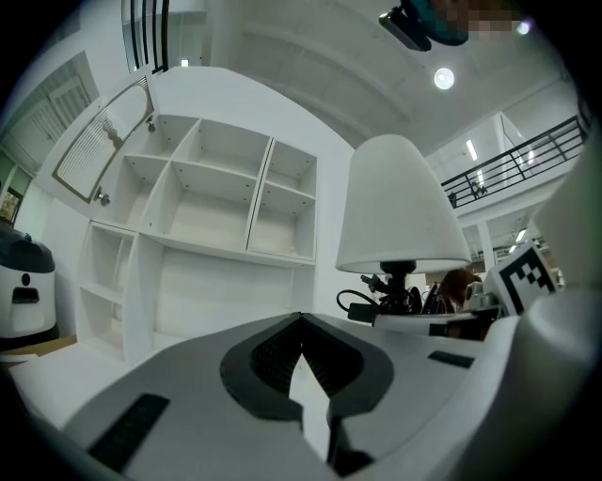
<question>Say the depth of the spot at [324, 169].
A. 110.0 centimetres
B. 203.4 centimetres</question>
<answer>A.</answer>
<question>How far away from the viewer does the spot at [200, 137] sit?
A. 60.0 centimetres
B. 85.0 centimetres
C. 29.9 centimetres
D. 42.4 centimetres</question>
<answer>A.</answer>
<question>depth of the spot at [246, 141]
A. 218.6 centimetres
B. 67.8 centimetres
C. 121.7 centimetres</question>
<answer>B.</answer>
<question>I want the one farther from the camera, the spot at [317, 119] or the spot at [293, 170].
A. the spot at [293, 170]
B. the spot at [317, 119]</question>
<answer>B.</answer>
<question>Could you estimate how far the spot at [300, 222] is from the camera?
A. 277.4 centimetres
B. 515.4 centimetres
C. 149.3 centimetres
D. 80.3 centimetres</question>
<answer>D.</answer>
